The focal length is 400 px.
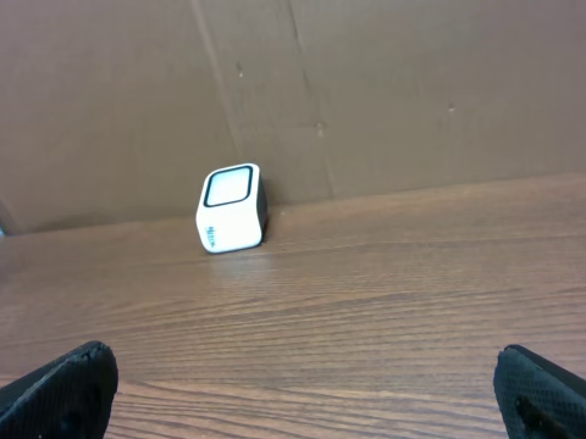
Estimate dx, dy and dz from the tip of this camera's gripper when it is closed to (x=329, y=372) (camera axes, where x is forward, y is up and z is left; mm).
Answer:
(235, -94, -27)

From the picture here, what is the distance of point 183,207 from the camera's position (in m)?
0.762

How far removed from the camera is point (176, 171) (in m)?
0.727

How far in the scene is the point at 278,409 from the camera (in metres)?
0.310

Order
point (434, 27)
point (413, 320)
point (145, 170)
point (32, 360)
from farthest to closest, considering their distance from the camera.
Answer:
point (145, 170), point (434, 27), point (32, 360), point (413, 320)

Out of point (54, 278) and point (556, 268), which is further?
point (54, 278)

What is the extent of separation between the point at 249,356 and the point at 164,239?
0.365 m

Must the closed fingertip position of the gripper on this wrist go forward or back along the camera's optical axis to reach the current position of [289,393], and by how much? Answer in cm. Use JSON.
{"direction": "forward", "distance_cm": 22.6}

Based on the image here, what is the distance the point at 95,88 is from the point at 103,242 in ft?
0.893

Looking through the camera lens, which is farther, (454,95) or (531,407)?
(454,95)

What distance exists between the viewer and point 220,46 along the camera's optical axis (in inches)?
23.40

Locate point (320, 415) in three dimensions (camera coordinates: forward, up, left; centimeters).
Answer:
(29.5, -14.6, -2.1)

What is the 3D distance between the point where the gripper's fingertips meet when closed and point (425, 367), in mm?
251

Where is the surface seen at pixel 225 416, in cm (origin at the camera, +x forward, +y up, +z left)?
(31.7, -15.7, 5.4)

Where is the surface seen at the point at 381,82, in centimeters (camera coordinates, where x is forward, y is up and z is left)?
(55.5, 19.5, -12.6)

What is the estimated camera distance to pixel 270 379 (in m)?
0.340

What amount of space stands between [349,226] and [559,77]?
1.088ft

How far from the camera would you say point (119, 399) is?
364 millimetres

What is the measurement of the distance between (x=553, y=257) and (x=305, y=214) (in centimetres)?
34.6

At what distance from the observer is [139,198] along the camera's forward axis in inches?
30.86

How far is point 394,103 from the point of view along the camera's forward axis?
0.562 m

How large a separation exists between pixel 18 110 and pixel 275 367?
74.1cm

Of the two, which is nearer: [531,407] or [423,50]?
[531,407]

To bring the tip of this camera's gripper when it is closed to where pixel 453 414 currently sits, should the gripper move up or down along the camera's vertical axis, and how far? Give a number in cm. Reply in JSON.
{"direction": "down", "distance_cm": 10.0}

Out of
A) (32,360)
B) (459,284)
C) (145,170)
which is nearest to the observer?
(459,284)

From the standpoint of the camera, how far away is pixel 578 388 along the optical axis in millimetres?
68

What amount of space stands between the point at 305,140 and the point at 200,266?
250mm
